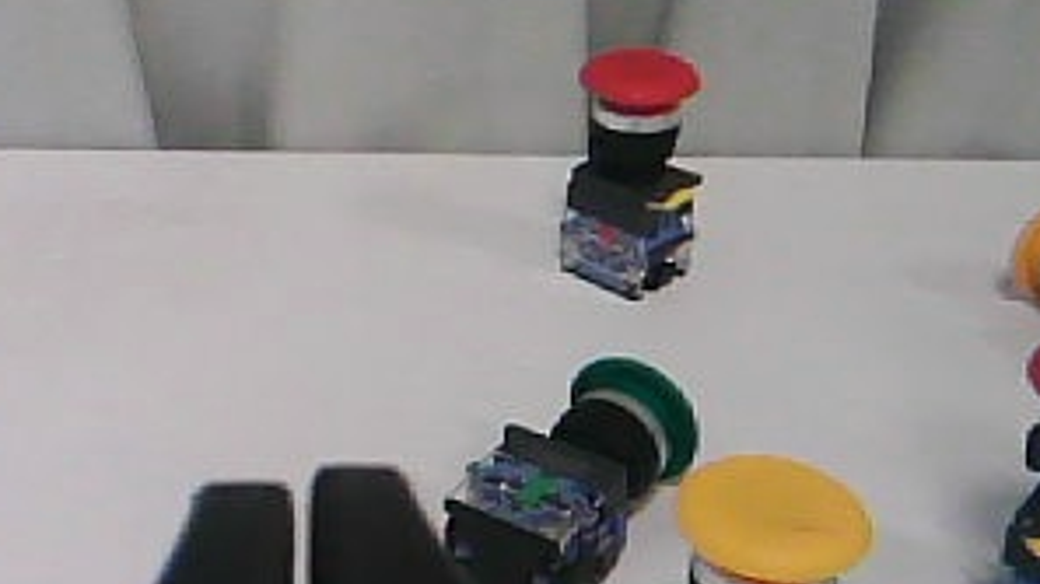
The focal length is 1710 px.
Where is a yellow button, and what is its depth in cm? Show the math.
Location: (768, 519)
Edges: (681, 521), (870, 521)
Span in pixels = 870 - 681 = 189 px
Actual span: about 3.6 cm
Distance = focal length * actual span / span in pixels = 1710 * 3.6 / 189 = 32.6 cm
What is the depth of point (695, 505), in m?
0.345
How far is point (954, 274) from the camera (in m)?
0.585
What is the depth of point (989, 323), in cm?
55.7
